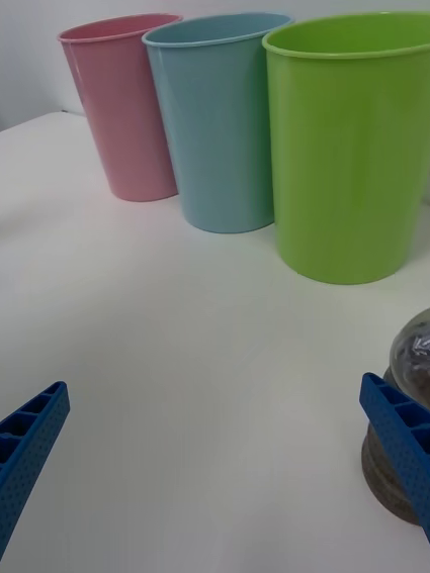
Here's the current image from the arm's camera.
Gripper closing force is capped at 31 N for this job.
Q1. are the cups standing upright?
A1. Yes, all of them are standing upright.

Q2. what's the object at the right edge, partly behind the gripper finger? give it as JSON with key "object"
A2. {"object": "shiny dark grey-brown rounded object"}

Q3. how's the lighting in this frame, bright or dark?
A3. Bright and fairly even

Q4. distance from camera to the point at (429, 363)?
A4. 182 millimeters

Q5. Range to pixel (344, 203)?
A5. 348 millimeters

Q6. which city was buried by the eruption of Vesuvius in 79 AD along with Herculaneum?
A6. Pompeii was buried in that eruption.

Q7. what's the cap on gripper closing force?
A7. The closing force is capped at 31 N.

